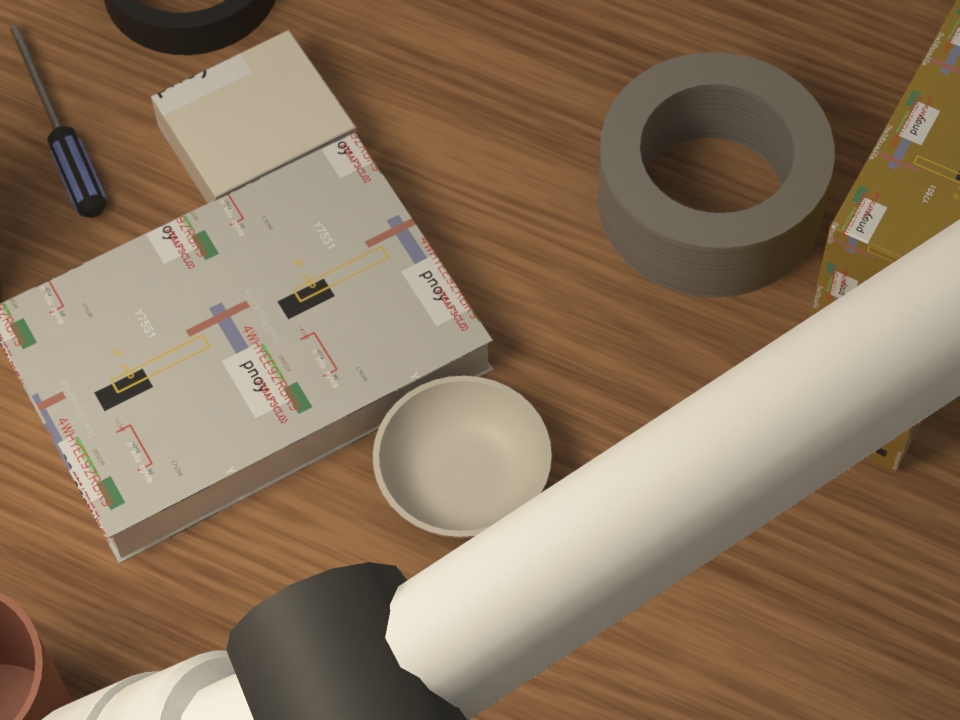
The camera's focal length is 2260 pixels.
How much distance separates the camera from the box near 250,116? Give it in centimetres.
115.1
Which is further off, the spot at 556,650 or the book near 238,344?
book near 238,344
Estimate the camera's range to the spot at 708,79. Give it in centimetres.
113.3
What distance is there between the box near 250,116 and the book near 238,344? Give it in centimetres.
13.3
